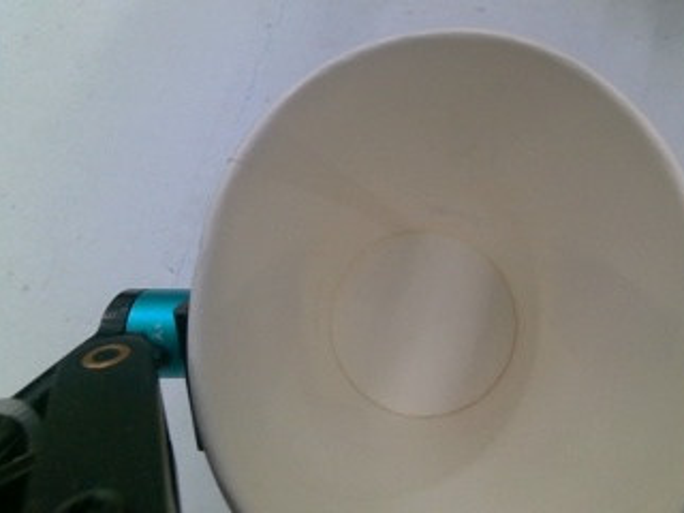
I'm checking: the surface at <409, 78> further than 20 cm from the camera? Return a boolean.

false

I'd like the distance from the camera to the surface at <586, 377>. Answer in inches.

3.3

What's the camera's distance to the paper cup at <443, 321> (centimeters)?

11.6

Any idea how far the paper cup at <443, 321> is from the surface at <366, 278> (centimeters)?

2.2

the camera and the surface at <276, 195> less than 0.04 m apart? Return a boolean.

false

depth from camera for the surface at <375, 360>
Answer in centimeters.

11.5

